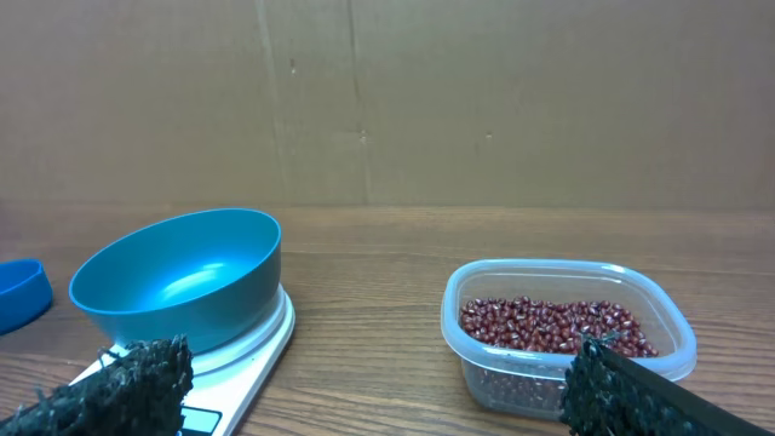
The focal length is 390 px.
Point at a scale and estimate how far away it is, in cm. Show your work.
Position in the image: (233, 368)
Edge pixels: (214, 350), (264, 382)
Apparent size = √((264 − 214)² + (382 − 350)²) = 59 px
Physical size ≈ 4.7 cm
Distance = focal length × physical size ÷ apparent size = 390 × 4.7 ÷ 59 = 31.1 cm
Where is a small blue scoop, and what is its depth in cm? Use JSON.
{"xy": [26, 286], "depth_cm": 41.9}
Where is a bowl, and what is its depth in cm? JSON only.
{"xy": [184, 279], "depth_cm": 39.7}
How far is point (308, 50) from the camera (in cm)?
57.4
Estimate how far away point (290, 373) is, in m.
0.335
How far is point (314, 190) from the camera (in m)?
0.664
